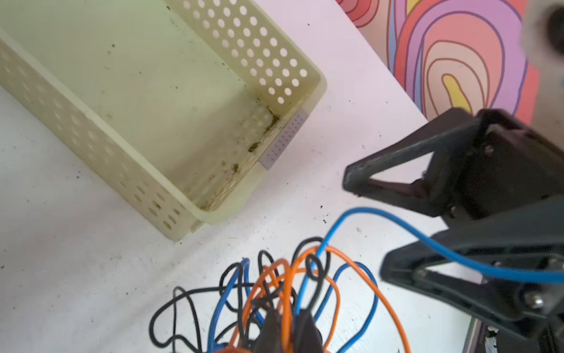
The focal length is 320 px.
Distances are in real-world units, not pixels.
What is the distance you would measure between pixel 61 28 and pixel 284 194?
0.26 m

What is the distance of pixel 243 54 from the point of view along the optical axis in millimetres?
365

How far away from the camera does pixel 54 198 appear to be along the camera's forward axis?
0.786ft

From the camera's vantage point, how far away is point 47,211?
0.770 ft

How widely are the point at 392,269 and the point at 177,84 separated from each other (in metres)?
0.28

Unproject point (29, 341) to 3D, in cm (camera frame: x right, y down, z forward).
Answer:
(-15.6, 9.4, 20.6)

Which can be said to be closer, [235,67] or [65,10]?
[65,10]

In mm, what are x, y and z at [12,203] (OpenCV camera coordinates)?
(-188, 17, 226)

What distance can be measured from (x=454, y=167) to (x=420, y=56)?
50.6cm

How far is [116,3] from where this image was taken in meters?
0.33

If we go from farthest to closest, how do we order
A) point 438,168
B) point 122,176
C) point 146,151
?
1. point 146,151
2. point 122,176
3. point 438,168

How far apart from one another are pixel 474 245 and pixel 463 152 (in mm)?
74

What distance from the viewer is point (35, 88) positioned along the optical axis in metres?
0.21

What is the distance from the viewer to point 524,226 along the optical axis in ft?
0.41

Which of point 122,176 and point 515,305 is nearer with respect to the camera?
point 515,305

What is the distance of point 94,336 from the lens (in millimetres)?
224

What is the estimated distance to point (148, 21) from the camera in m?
0.34

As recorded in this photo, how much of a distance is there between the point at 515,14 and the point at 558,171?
0.50m

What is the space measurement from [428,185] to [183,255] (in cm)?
19.7

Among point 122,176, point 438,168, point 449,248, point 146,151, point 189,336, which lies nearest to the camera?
point 449,248

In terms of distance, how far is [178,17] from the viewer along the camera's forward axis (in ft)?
1.22

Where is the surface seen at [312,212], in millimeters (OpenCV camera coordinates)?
(35, 37, 365)

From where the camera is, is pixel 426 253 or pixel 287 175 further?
pixel 287 175
